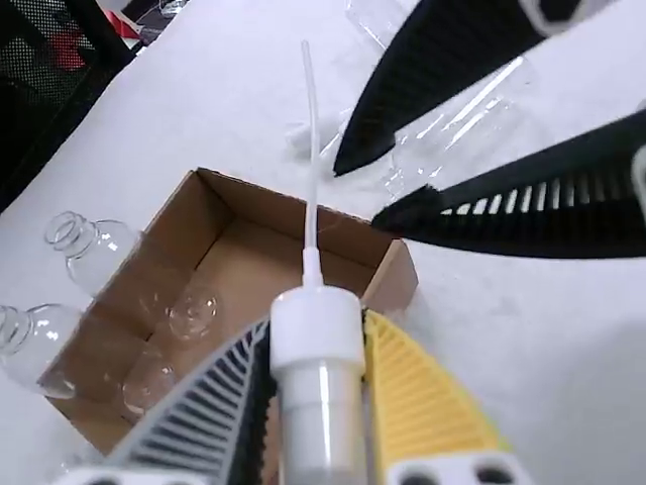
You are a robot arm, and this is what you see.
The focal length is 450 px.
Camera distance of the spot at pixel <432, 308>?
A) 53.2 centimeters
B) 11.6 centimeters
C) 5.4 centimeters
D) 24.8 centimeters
D
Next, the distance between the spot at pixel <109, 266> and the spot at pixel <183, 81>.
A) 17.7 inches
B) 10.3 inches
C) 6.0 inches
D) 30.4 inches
B
